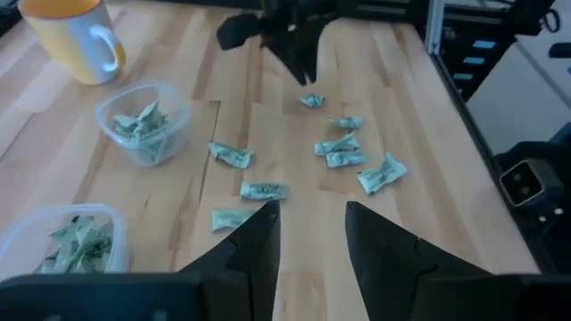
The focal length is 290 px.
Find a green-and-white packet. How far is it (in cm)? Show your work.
Position in the image: (254, 191)
Edges: (240, 190), (289, 192)
Size in pixels = √((289 − 240)² + (192 − 190)²) = 49 px
Physical size ≈ 5.4 cm
Distance from the camera = focal length × physical size ÷ size in pixels = 290 × 5.4 ÷ 49 = 32.0 cm
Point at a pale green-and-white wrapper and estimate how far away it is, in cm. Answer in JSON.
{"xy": [376, 177], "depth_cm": 34.3}
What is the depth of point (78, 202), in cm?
29.8
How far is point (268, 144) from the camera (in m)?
0.37
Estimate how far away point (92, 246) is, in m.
0.25
